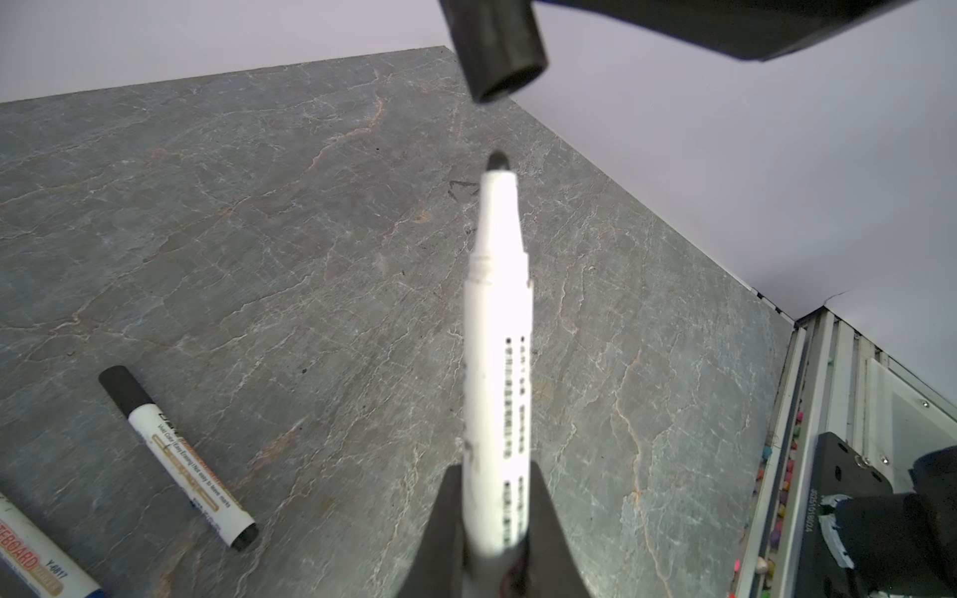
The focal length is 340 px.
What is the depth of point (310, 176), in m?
0.359
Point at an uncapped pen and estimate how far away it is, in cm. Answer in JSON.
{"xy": [497, 363], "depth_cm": 5.9}
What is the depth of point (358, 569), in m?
0.201
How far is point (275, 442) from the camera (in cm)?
22.4
